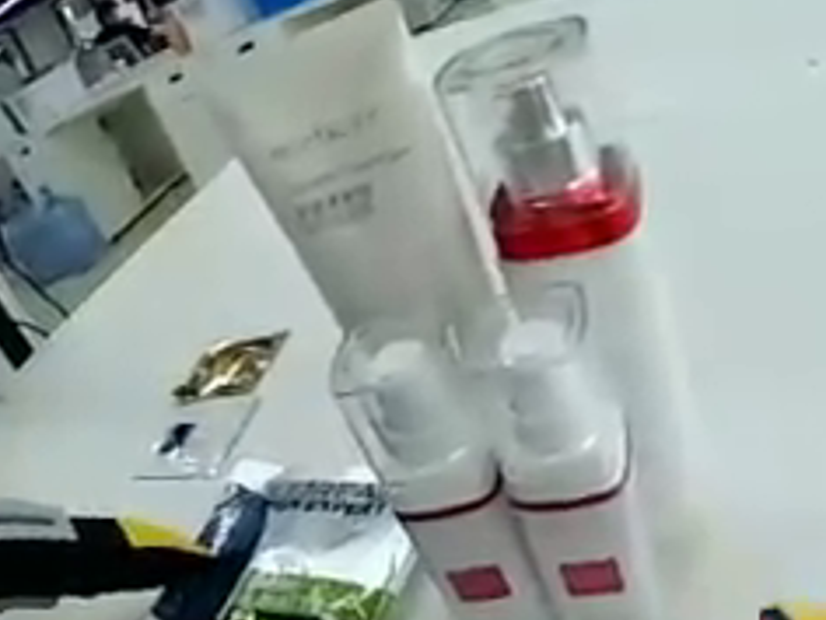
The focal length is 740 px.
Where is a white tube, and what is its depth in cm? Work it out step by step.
Location: (327, 117)
Edges: (269, 209), (446, 143)
Span in pixels = √((446 − 269)² + (209 − 143)²) = 189 px
Physical span ≈ 5.1 cm
Depth = focal length × physical span / span in pixels = 740 × 5.1 / 189 = 20.0 cm
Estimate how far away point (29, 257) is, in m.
3.320
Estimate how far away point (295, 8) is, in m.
2.728
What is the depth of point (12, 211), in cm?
335.6
